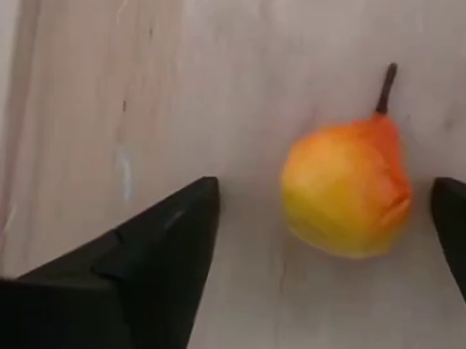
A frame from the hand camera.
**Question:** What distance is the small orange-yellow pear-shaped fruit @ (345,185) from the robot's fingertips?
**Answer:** That's about 1.1 in.

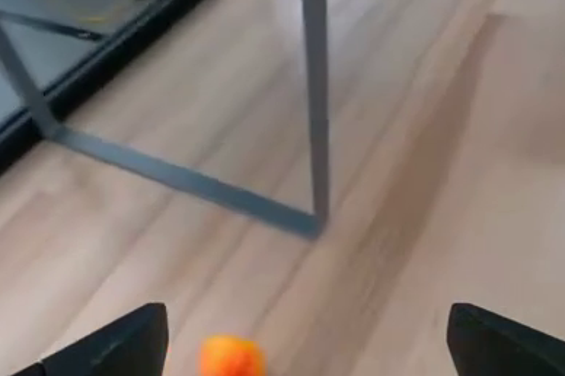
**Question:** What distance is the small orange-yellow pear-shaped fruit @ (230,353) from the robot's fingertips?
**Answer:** That's about 3.8 in.

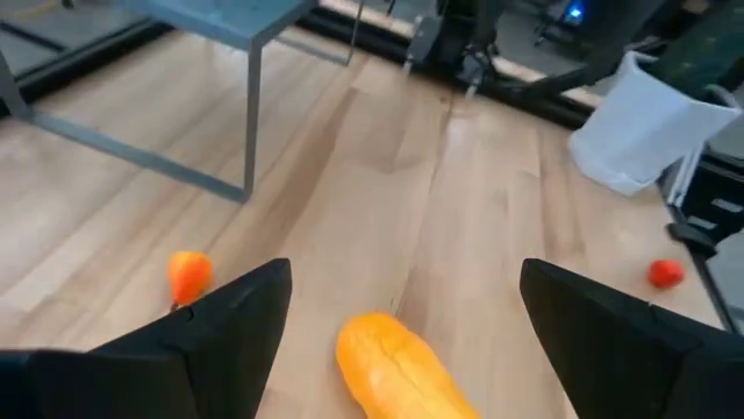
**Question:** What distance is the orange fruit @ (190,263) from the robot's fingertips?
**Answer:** That's about 8.0 in.

